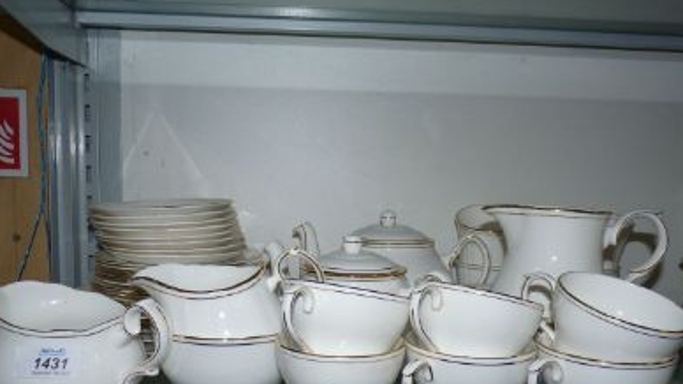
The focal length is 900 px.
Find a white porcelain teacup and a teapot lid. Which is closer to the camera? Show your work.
White porcelain teacup: at (613, 317), depth ≈ 64.8 cm
Teapot lid: at (358, 261), depth ≈ 72.0 cm
Compare the depths: 64.8 < 72.0
Closer: white porcelain teacup
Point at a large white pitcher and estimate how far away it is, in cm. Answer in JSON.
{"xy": [565, 242], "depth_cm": 75.0}
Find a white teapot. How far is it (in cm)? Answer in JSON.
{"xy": [402, 247], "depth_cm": 79.3}
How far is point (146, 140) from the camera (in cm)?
91.0
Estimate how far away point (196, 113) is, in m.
0.91
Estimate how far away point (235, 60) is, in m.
0.90
